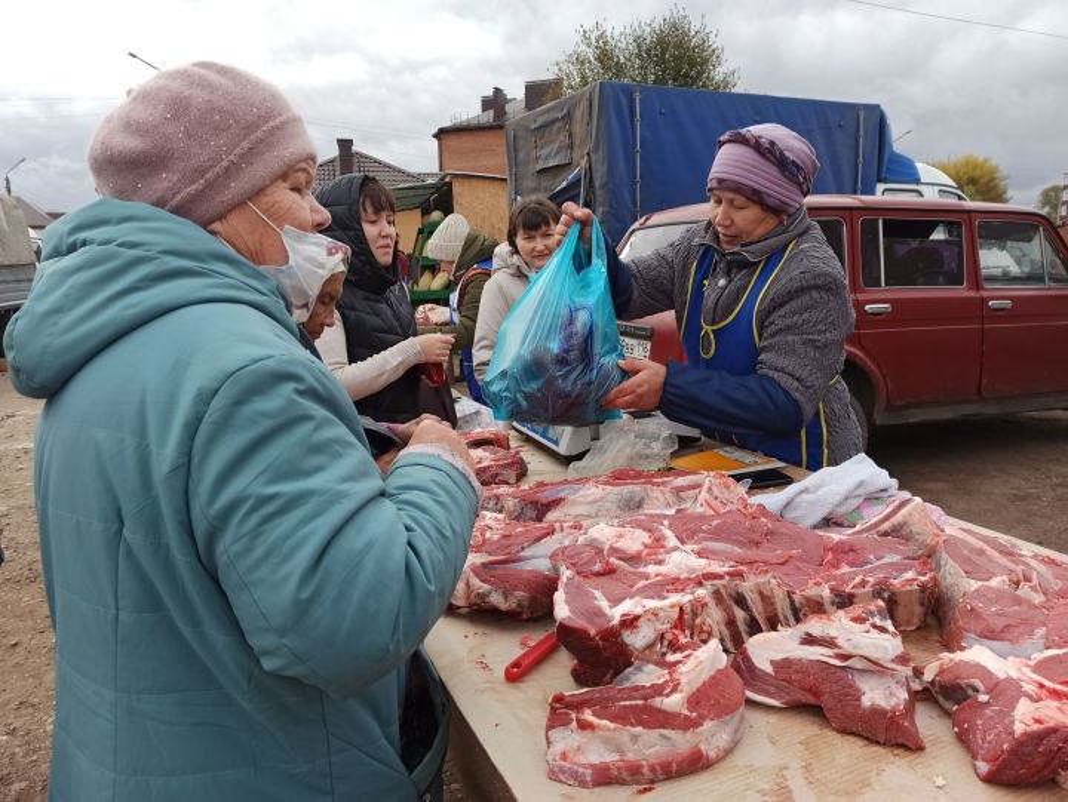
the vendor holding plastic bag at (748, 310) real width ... 47cm
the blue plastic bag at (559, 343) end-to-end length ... 43cm
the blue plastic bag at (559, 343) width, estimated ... 25cm
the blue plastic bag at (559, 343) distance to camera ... 211cm
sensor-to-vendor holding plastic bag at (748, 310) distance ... 221cm
